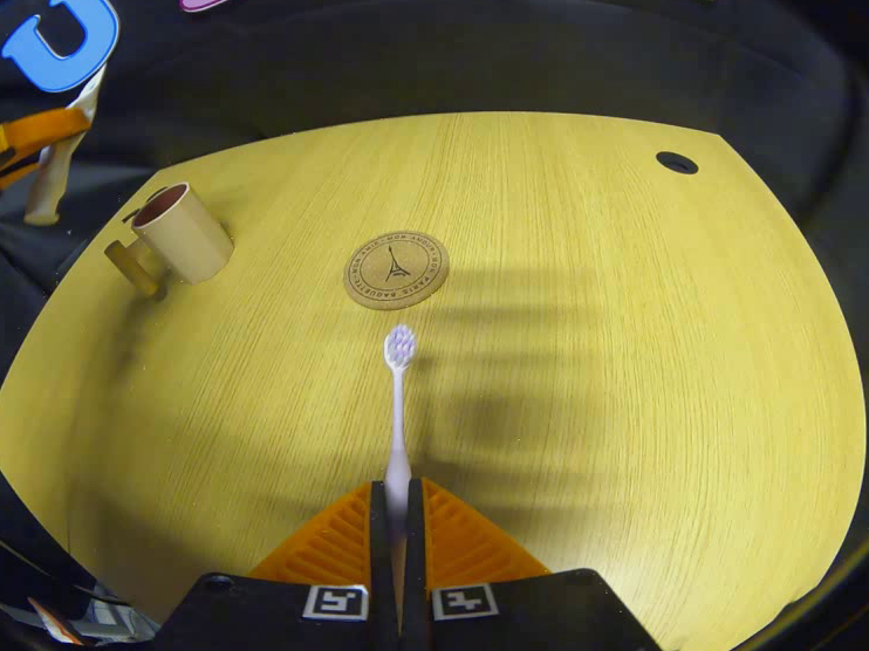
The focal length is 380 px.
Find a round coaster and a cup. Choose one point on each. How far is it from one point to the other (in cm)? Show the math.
Round coaster: pixel (397, 265), depth: about 32.5 cm
Cup: pixel (173, 227), depth: about 32.6 cm
Difference across the image: about 22.9 cm
Depth difference = 32.6 - 32.5 = 0.1 cm
Total distance = sqrt(difference across the image^2 + depth difference^2) = sqrt(22.9^2 + 0.1^2) = 22.9 cm
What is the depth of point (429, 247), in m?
0.33
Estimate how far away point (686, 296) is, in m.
0.23
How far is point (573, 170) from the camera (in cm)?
34.8
